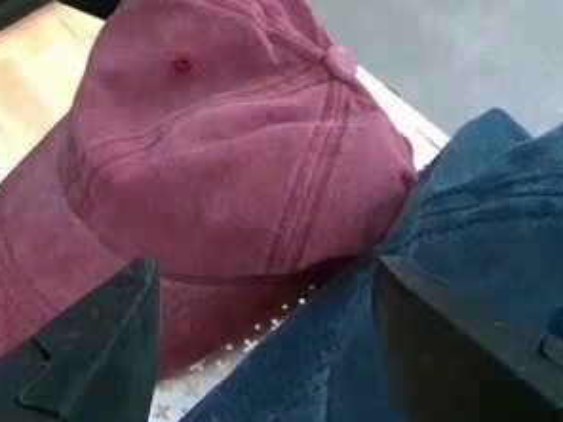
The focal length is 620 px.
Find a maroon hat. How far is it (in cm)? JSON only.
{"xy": [219, 166], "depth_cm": 22.7}
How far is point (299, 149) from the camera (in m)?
0.226
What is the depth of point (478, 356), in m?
0.072
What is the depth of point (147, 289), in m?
0.093
